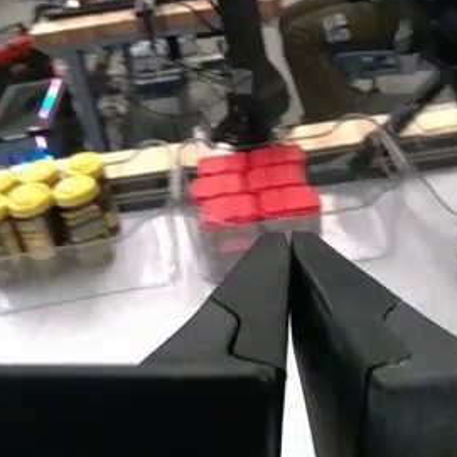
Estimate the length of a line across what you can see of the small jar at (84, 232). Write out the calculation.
Physical span ~ 11.1 cm
Edges: (72, 175), (91, 266)
Span in the image = sqrt((91 - 72)**2 + (266 - 175)**2) = 93 px
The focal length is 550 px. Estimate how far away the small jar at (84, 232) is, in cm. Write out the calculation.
Depth = focal length * physical span / span in the image = 550 * 11.1 / 93 = 65.6 cm
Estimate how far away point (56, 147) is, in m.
1.864
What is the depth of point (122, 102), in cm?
254.7
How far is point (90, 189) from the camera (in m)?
0.621
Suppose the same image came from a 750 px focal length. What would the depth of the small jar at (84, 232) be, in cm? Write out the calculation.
Depth = focal length * physical span / span in the image = 750 * 11.1 / 93 = 89.5 cm
